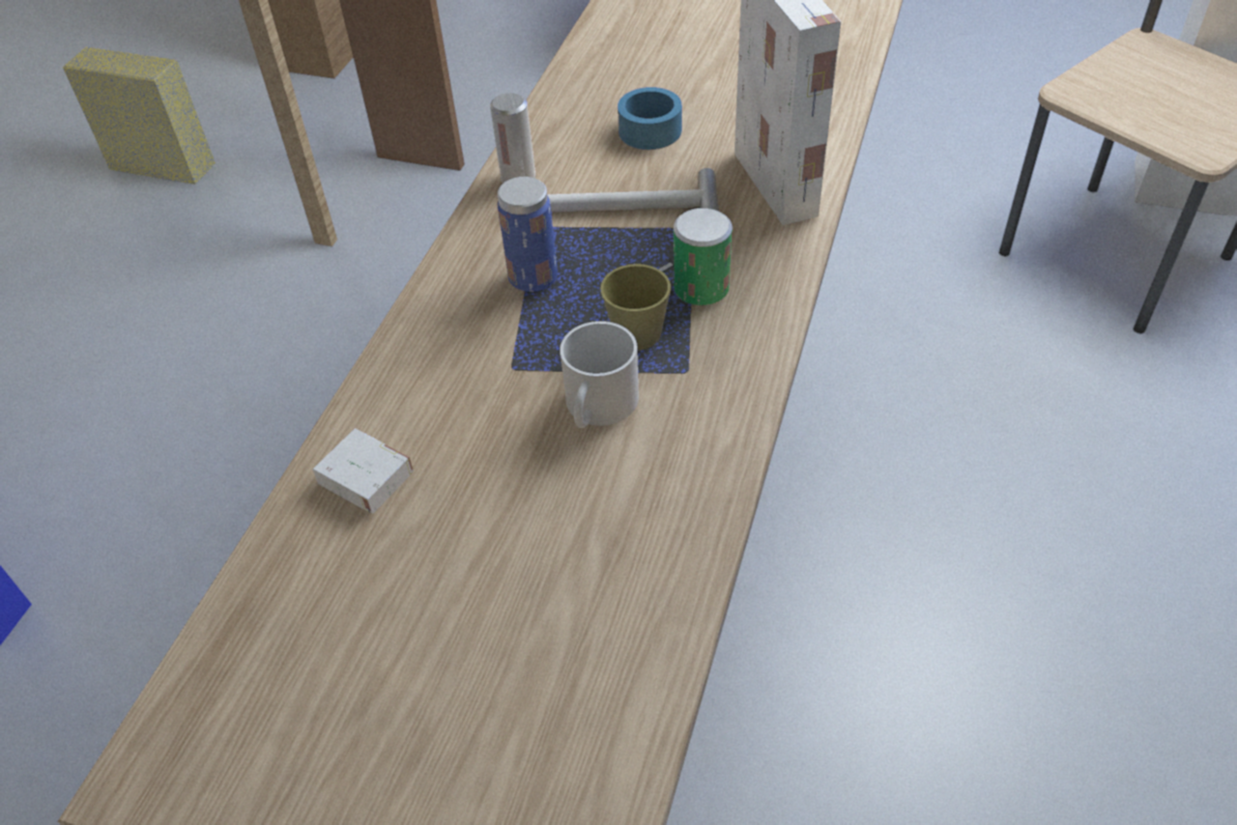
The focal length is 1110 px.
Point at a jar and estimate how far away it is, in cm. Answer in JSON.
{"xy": [527, 234], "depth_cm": 142.7}
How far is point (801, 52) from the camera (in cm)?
138.1
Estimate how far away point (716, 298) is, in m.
1.47
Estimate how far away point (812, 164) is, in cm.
151.6
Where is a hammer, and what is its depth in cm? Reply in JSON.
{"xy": [643, 198], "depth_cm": 159.9}
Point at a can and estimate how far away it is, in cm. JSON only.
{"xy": [512, 136], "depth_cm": 159.3}
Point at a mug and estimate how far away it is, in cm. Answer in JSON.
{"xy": [603, 389], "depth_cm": 129.5}
